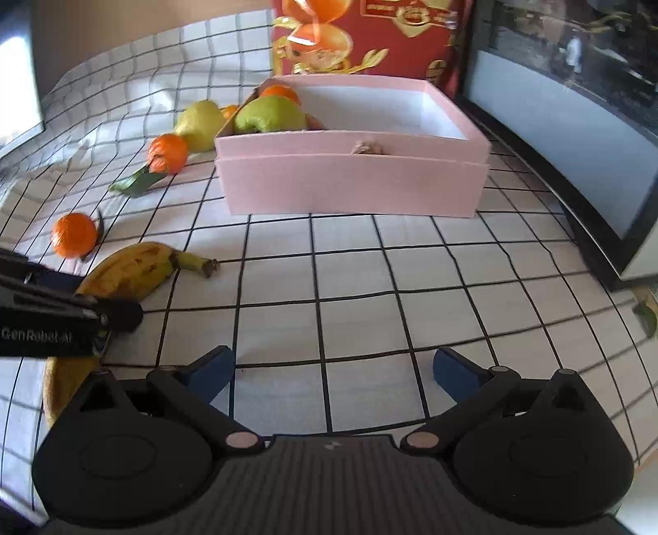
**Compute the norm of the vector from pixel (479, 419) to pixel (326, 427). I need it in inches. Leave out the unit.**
3.4

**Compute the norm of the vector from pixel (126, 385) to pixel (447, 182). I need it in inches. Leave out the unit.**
8.6

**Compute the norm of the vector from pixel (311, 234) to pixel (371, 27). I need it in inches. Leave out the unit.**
10.7

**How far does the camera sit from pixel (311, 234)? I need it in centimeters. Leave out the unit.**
21.4

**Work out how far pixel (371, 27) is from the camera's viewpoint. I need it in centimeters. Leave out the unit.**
26.7

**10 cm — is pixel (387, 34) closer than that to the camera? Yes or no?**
no

